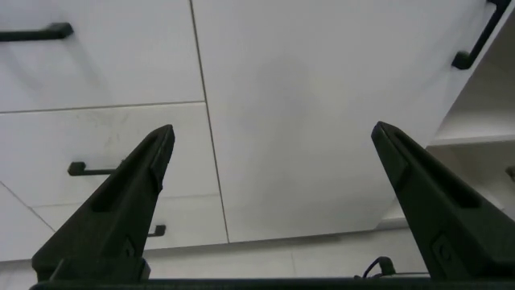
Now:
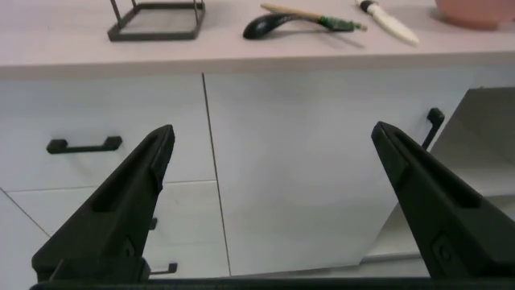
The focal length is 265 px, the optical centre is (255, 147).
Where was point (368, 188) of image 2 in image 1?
[392, 115]
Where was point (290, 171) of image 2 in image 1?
[297, 87]
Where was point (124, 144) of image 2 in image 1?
[80, 39]
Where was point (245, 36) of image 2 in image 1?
out of view
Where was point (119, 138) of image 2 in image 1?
[71, 26]
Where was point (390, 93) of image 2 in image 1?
out of view
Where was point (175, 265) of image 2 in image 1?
[162, 227]
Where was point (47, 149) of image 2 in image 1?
out of view
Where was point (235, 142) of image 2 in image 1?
[225, 35]
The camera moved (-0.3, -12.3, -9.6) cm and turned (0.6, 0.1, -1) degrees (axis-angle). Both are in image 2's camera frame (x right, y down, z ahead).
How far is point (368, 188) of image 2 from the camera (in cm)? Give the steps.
Match in image 1: (392, 115)
Lens distortion: small
Without the rotation = (392, 115) rotated by (-0.6, -0.1, 1) degrees = (392, 120)
Disparity in y = 120 - 188 = -68 px
Pixels from centre = 120 - 147 = -27 px
Depth = (focal length * move down - pixels from centre * move ahead) / disparity = (265 * (-12.3) - (-27) * (-9.6)) / (-68) = (-3259.5 - 259.2) / (-68) = -3518.7 / (-68) = 51.7 cm
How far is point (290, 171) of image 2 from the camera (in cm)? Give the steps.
Match in image 1: (297, 87)
Lens distortion: small
Without the rotation = (297, 87) rotated by (-0.6, -0.1, 1) degrees = (297, 91)
Disparity in y = 91 - 171 = -80 px
Pixels from centre = 91 - 147 = -56 px
Depth = (focal length * move down - pixels from centre * move ahead) / disparity = (265 * (-12.3) - (-56) * (-9.6)) / (-80) = (-3259.5 - 537.6) / (-80) = -3797.1 / (-80) = 47.5 cm
